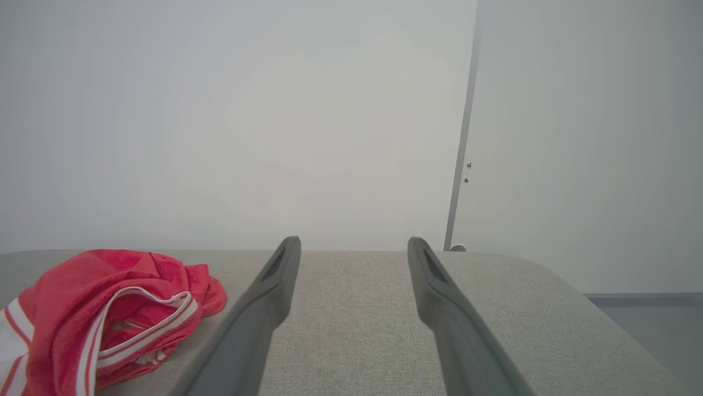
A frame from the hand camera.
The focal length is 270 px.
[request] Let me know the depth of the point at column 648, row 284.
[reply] Around 775 millimeters.
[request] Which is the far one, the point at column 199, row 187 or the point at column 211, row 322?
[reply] The point at column 199, row 187.
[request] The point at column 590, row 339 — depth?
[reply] Around 299 millimeters.
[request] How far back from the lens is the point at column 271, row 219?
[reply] Around 641 millimeters.
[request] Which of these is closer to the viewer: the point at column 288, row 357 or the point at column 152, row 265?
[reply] The point at column 288, row 357.
